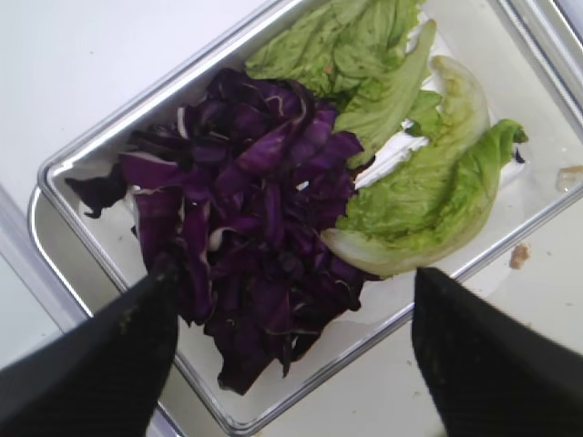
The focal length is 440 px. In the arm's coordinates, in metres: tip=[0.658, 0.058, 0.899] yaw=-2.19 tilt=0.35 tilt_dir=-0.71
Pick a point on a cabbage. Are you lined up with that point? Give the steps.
Cabbage: pixel (245, 218)
Going straight down, the gripper lands at: (287, 255)
Offset right in the image ≈ -0.018 m
Offset up in the image ≈ 0.017 m
Image right, in the arm's axes = (cos(yaw), sin(yaw)) = (cos(-2.19), sin(-2.19)) = (-0.580, -0.814)
Image up, in the arm's axes = (-sin(yaw), cos(yaw)) = (0.814, -0.580)
Move = offset right × image right + offset up × image up = -0.018 × (-0.580, -0.814) + 0.017 × (0.814, -0.580) = (0.024, 0.005) m
Target = tip + move = (0.658, 0.058) + (0.024, 0.005) = (0.682, 0.063) m
Length of the move = √(0.024² + 0.005²) = 0.025 m
Lined up (within 0.02 m)? 0.025 ≥ 0.02, so no
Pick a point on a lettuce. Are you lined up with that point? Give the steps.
Lettuce: pixel (410, 182)
Going straight down, the gripper lands at: (287, 255)
Offset right in the image ≈ 0.059 m
Offset up in the image ≈ 0.032 m
Image right, in the arm's axes = (cos(yaw), sin(yaw)) = (cos(-2.19), sin(-2.19)) = (-0.580, -0.814)
Image up, in the arm's axes = (-sin(yaw), cos(yaw)) = (0.814, -0.580)
Move = offset right × image right + offset up × image up = 0.059 × (-0.580, -0.814) + 0.032 × (0.814, -0.580) = (-0.008, -0.067) m
Target = tip + move = (0.658, 0.058) + (-0.008, -0.067) = (0.650, -0.009) m
Length of the move = √((-0.008)² + (-0.067)²) = 0.067 m
Lined up (within 0.02 m)? 0.067 ≥ 0.02, so no
